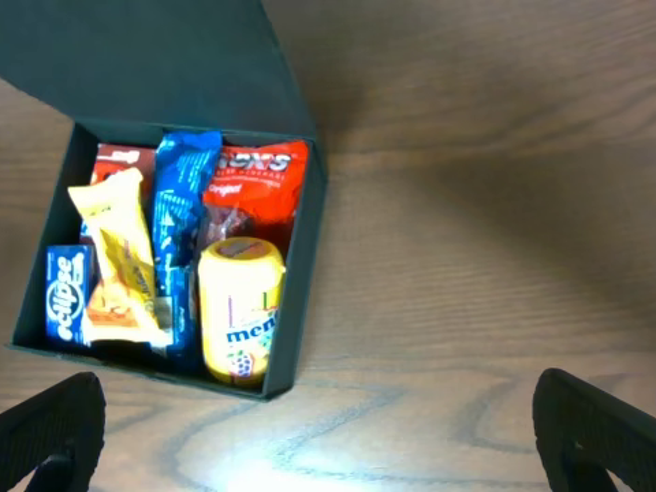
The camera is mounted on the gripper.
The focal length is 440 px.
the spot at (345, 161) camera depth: 393mm
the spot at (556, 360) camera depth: 338mm
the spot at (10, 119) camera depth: 446mm
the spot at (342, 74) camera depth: 412mm
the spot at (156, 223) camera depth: 306mm
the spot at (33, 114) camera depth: 443mm
